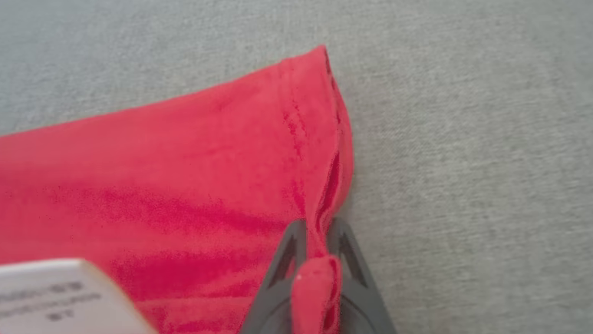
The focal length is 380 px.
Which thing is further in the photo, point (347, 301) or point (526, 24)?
point (526, 24)

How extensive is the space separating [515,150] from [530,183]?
0.042 ft

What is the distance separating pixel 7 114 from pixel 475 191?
0.191 meters

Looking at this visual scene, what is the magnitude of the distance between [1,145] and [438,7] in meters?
0.184

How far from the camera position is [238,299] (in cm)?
9.8

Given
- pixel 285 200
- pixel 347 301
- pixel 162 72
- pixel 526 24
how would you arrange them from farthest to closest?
1. pixel 162 72
2. pixel 526 24
3. pixel 285 200
4. pixel 347 301

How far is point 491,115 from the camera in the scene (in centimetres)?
12.3

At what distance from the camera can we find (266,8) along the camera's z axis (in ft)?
0.609

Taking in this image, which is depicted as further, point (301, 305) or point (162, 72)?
point (162, 72)

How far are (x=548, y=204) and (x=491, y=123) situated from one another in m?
0.033

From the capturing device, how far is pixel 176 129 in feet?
0.473

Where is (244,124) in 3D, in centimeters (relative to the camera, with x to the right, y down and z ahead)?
(-1.8, -1.4, 13.8)

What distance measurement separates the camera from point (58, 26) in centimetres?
21.8

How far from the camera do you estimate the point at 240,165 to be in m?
0.127

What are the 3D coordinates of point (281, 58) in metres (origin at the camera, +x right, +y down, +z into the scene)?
(-0.005, -0.043, 0.159)

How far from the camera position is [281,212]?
0.111m

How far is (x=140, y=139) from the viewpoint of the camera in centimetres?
14.4

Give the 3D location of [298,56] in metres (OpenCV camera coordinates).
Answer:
(0.001, -0.041, 0.149)

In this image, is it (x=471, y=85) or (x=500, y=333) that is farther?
(x=471, y=85)

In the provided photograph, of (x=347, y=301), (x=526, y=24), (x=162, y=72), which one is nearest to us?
(x=347, y=301)

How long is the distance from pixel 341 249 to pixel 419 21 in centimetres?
11.2

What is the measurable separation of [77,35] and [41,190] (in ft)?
0.340

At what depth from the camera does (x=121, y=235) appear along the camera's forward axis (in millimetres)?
120
